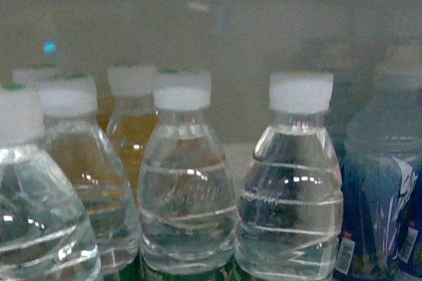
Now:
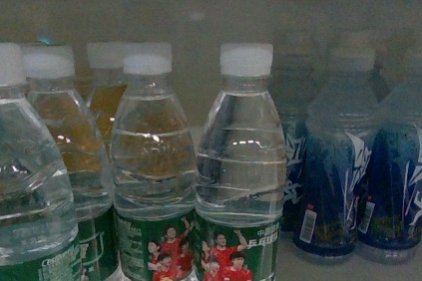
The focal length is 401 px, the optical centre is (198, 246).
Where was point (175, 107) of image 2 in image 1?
[213, 145]
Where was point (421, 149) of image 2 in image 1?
out of view
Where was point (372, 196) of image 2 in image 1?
[415, 222]
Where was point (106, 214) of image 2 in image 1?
[132, 264]
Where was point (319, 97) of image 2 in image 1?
[361, 116]
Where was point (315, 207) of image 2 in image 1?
[353, 235]
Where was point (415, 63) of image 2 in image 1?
out of view
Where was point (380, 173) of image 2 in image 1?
out of view
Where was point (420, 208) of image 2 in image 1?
out of view
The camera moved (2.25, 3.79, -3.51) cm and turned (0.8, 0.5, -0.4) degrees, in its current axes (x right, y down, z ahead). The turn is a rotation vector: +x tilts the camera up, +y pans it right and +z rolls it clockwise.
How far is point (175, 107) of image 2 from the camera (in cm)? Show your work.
Match in image 1: (213, 145)
Lens distortion: small
Without the rotation = (213, 145) rotated by (-0.8, -0.5, 0.4) degrees = (210, 151)
Shift in y = 151 - 107 = 44 px
Pixels from centre = 151 - 246 = -95 px
Depth = (focal length * move down - pixels from centre * move ahead) / shift = (401 * 3.79 - (-95) * (-3.51)) / 44 = (1519.79 - 333.45) / 44 = 1186.34 / 44 = 27.0 cm
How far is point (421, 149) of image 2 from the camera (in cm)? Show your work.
Match in image 1: out of view, so can't triangulate
Depth by eye ≈ 37.9 cm
